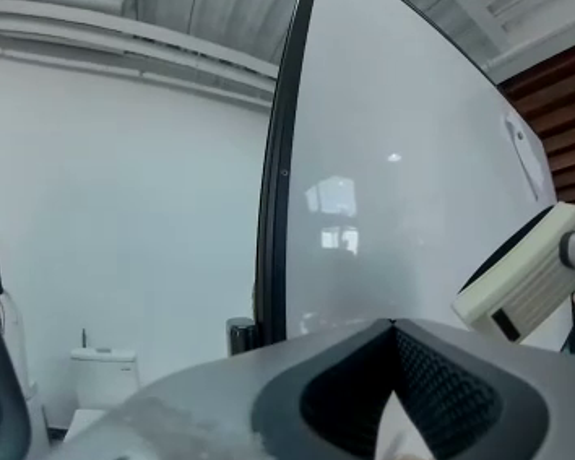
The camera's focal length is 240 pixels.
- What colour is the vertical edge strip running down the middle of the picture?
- The strip is black.
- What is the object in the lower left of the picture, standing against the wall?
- It is a white toilet.
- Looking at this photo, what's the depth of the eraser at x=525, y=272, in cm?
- About 9.8 cm.
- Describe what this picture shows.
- A tilted view looks up past a grey gripper part at a glossy white board with a dark frame, with a pale block with a black side at the right and a toilet against a white wall at the left.
